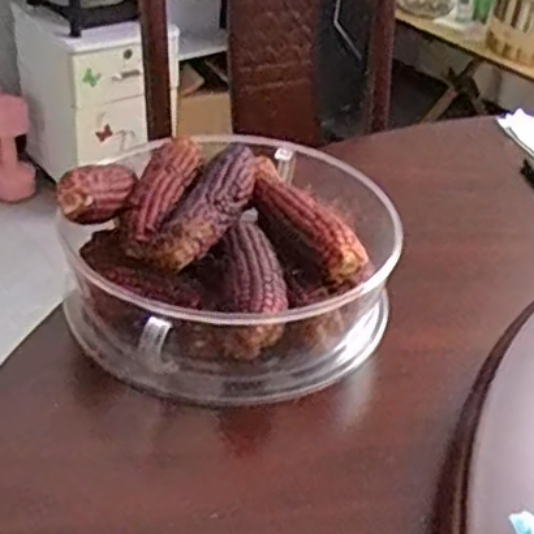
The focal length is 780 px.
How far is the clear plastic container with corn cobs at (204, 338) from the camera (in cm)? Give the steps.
Endpoints: (59, 240), (402, 240)
Actual size ≈ 26.2 cm
Apparent size = 402 − 59 = 343 px
Depth = focal length × actual size / apparent size = 780 × 26.2 / 343 = 59.6 cm
